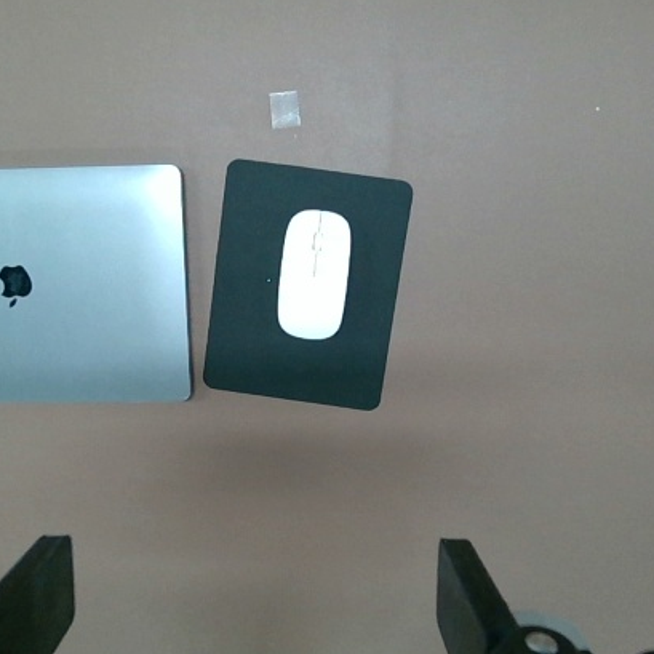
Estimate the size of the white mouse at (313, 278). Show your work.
Actual span ≈ 11.1 cm
Edges: (307, 337), (320, 212)
Span in pixels = √((320 - 307)² + (337 - 212)²) = 126 px
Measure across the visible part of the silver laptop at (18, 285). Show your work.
Actual span ≈ 20.7 cm
Edges: (15, 170), (21, 400)
Span in pixels = √((21 - 15)² + (400 - 170)²) = 230 px
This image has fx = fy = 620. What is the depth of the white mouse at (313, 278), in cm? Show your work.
Distance from the camera = focal length × actual span / span in pixels = 620 × 11.1 / 126 = 54.6 cm
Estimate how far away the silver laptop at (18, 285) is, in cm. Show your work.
Distance from the camera = focal length × actual span / span in pixels = 620 × 20.7 / 230 = 55.8 cm
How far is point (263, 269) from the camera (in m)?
0.55
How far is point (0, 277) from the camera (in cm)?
55.1
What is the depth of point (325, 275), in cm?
54.7
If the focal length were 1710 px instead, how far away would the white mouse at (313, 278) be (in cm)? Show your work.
Distance from the camera = focal length × actual span / span in pixels = 1710 × 11.1 / 126 = 150.6 cm
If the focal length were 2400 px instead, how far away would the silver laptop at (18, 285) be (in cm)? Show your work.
Distance from the camera = focal length × actual span / span in pixels = 2400 × 20.7 / 230 = 216.0 cm
